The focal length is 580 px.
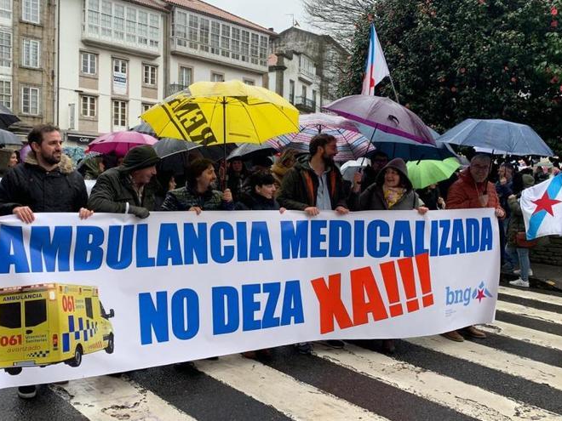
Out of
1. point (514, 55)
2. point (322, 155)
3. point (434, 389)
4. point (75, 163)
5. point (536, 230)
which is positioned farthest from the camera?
point (75, 163)

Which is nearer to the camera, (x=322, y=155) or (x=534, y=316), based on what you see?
(x=322, y=155)

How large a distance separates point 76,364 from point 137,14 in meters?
41.2

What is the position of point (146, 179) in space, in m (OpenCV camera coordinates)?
(-1.10, -0.26, 4.69)

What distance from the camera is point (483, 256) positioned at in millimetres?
6145

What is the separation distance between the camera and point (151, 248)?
14.8 feet

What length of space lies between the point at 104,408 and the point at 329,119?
16.1ft

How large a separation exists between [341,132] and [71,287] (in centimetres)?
566

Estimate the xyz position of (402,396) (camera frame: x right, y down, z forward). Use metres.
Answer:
(0.92, 1.41, 4.38)

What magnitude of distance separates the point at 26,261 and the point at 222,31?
45603mm

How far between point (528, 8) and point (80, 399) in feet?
38.3

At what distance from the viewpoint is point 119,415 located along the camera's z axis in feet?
12.7

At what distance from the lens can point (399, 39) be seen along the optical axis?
1428 cm

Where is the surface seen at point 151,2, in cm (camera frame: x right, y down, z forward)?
(-955, -1534, 4207)

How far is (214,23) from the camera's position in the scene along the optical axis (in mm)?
46091

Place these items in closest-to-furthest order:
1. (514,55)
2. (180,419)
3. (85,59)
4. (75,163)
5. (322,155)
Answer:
(180,419) → (322,155) → (514,55) → (75,163) → (85,59)

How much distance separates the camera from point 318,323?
17.2ft

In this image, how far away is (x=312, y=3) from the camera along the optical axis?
1025 inches

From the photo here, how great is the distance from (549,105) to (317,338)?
9413 millimetres

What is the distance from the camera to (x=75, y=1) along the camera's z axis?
38.0 metres

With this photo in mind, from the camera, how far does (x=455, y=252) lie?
592cm

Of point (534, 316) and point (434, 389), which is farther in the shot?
point (534, 316)
